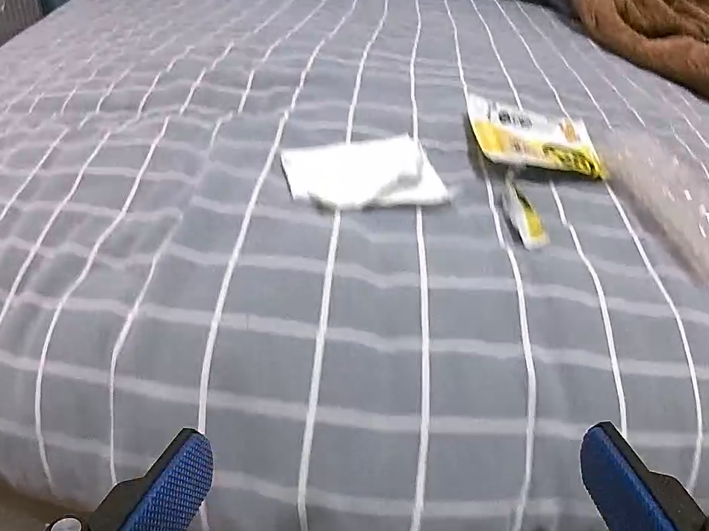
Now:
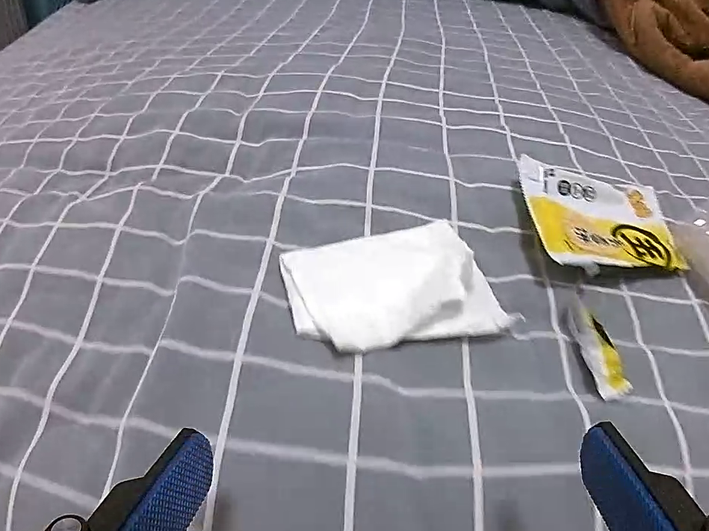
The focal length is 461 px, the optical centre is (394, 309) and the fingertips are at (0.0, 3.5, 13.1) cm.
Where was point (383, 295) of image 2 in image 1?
[356, 176]
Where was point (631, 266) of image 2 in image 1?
[557, 169]
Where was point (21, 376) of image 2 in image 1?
[71, 237]
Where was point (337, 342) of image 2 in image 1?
[322, 200]
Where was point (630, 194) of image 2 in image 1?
[562, 126]
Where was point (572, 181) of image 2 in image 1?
[512, 114]
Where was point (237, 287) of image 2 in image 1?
[249, 174]
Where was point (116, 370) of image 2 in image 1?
[152, 227]
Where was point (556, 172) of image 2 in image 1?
[498, 107]
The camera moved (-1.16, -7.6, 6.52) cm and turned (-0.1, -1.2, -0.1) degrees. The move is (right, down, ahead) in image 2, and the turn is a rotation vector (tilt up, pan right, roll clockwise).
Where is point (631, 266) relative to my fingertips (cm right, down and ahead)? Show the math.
Match in image 1: (557, 169)
Lens distortion: too large to triangulate
Estimated depth ≈ 23.4 cm
Right of the camera ≈ 13.4 cm
Down from the camera ≈ -2.4 cm
Offset = (right, down, depth) - fingertips = (13.4, -2.4, 23.4) - (0.0, 3.5, 13.1) = (13.4, -5.9, 10.3) cm
Between the fingers? no
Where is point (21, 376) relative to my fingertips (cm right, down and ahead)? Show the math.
Match in image 1: (71, 237)
Lens distortion: too large to triangulate
Estimated depth ≈ 16.6 cm
Right of the camera ≈ -18.0 cm
Down from the camera ≈ 3.2 cm
Offset = (right, down, depth) - fingertips = (-18.0, 3.2, 16.6) - (0.0, 3.5, 13.1) = (-18.0, -0.3, 3.5) cm
Between the fingers? no
